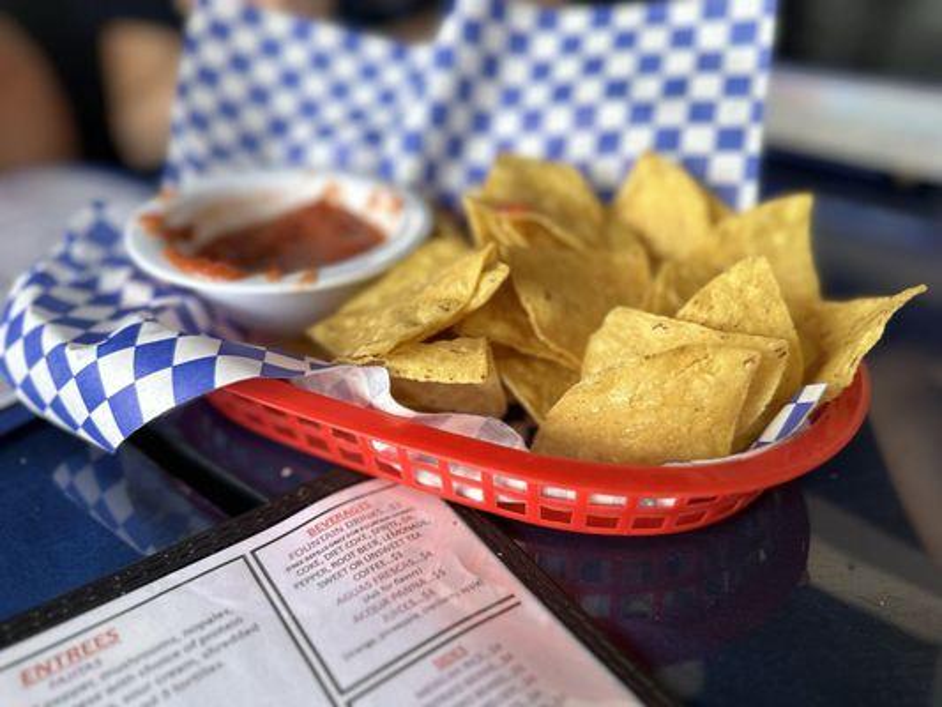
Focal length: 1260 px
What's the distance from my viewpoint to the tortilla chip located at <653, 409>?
about 15 in
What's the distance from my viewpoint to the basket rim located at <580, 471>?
about 15 in
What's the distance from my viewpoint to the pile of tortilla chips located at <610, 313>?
about 16 in
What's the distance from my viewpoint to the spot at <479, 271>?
about 16 in
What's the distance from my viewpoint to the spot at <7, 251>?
about 22 in
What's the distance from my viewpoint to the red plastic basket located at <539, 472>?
about 15 in
